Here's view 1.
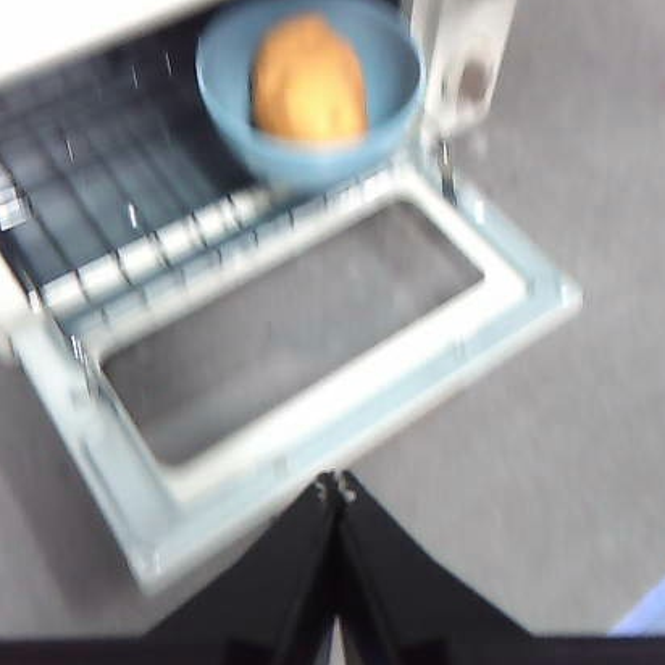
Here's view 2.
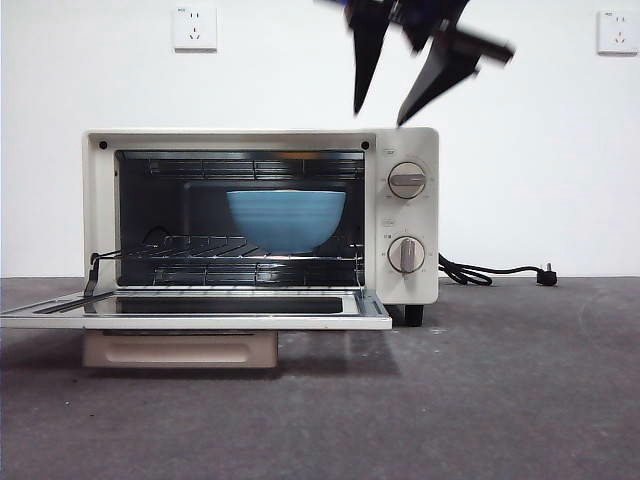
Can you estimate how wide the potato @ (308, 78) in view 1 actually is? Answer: 6.3 cm
